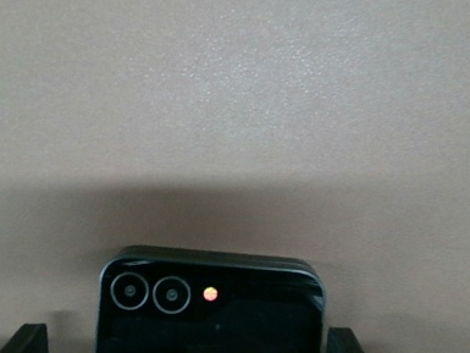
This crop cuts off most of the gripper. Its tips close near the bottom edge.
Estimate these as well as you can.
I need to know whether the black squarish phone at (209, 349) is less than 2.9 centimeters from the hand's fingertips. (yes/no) Yes.
